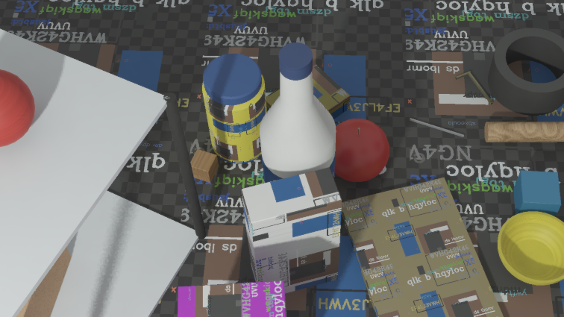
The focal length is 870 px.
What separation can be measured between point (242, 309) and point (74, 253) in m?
0.305

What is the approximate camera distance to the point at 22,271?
700 mm

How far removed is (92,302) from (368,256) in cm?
31.1

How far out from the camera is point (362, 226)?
1.001m

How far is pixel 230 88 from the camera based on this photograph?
3.146 ft

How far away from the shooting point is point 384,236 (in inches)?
39.07

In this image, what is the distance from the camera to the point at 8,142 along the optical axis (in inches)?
29.32

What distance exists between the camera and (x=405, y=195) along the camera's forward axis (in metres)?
1.021

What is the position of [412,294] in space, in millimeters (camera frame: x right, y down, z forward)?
(144, 149, 953)

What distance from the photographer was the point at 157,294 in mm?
967

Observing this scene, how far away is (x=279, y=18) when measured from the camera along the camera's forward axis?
1.193 meters

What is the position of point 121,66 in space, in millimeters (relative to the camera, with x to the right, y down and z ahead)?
(-212, -123, 1155)

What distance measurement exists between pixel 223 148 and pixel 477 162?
30.9 cm

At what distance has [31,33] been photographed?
1191 millimetres

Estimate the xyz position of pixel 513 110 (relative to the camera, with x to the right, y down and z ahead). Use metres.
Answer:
(0.293, -0.061, 1.093)

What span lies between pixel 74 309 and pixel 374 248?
340 mm
